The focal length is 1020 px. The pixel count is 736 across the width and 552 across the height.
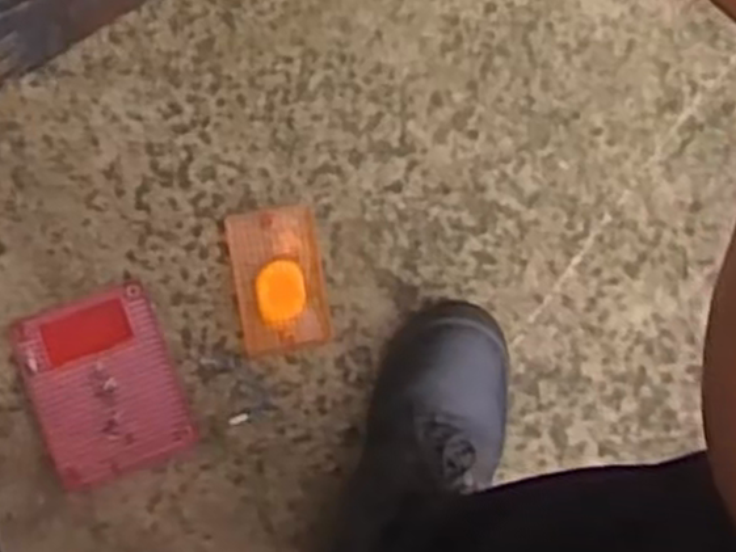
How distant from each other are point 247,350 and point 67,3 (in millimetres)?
497

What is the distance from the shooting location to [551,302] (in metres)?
0.939

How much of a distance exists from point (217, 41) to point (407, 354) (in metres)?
0.316

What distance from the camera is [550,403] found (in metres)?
0.931

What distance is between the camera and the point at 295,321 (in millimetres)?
880

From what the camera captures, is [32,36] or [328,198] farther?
[328,198]

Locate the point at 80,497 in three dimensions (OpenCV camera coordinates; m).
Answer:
(-0.235, 0.182, 0.830)

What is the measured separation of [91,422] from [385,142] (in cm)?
35.1

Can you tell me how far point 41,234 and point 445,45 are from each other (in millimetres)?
395

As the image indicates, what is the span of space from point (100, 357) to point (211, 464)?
13.0 cm

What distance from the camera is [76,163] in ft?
2.770

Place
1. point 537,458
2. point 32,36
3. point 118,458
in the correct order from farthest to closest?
point 537,458
point 118,458
point 32,36

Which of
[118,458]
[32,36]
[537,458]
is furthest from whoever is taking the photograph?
[537,458]

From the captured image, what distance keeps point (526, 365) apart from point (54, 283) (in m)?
0.417

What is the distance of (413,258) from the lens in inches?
35.95

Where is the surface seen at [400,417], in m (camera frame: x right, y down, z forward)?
(0.025, 0.114, 0.846)

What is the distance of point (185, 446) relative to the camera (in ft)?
2.811

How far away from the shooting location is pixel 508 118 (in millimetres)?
942

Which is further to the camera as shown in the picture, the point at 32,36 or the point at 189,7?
the point at 189,7

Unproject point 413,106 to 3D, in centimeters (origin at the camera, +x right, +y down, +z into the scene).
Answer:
(4.0, -15.2, 92.1)

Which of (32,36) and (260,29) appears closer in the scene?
(32,36)

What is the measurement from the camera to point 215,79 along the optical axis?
88.0 centimetres

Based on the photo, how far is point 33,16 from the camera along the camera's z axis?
0.395 m
